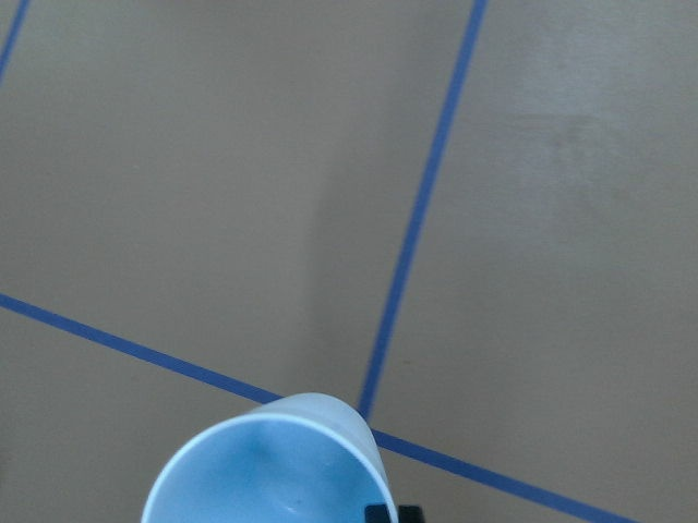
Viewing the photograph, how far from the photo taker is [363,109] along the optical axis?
41.0 centimetres

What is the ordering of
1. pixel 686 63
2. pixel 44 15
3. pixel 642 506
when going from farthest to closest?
pixel 44 15
pixel 686 63
pixel 642 506

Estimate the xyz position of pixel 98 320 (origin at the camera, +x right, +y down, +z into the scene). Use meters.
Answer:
(-0.217, 0.053, 0.435)

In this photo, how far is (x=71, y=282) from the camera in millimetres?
445

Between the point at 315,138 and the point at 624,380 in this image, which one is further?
the point at 315,138

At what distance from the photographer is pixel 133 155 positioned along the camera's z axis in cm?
44.7

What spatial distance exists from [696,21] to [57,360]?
58.0 centimetres

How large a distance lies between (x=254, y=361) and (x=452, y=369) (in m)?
0.155

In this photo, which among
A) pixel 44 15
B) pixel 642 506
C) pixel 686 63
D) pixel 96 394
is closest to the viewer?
pixel 642 506

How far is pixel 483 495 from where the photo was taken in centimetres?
35.9

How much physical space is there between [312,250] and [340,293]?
42 millimetres

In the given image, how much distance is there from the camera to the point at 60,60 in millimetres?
475

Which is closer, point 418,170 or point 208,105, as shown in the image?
point 418,170

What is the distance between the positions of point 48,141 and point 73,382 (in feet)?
0.735

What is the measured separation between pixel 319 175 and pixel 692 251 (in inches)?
10.95

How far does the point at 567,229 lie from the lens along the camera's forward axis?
14.53 inches

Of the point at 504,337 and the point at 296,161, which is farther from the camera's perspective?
the point at 296,161

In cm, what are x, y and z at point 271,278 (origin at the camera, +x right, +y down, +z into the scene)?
(-6.3, 1.5, 40.8)

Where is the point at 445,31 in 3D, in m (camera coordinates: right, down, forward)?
(0.077, -0.184, 0.404)

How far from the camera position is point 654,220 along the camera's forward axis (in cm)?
35.8

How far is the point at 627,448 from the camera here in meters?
0.345

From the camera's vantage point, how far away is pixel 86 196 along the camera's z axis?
0.452 m

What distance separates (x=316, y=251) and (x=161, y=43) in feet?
0.799
